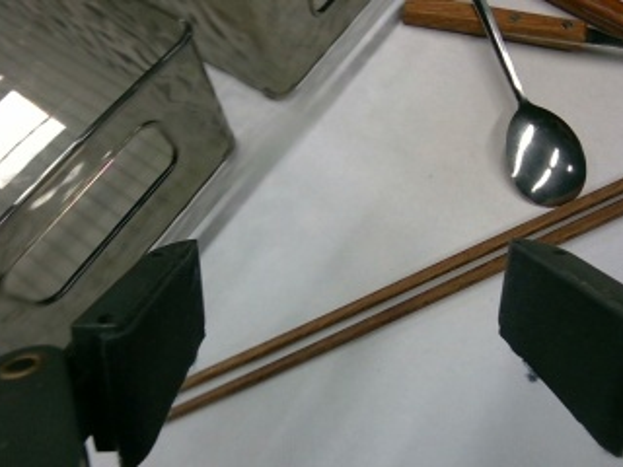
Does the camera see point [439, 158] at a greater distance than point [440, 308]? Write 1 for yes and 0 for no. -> 1
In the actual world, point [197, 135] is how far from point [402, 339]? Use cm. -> 12.9
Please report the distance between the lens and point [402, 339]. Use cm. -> 18.2
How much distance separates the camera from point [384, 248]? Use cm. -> 19.9
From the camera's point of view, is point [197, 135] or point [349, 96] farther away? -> point [349, 96]
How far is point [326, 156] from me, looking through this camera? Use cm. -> 22.1
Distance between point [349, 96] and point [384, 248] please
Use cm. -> 9.1
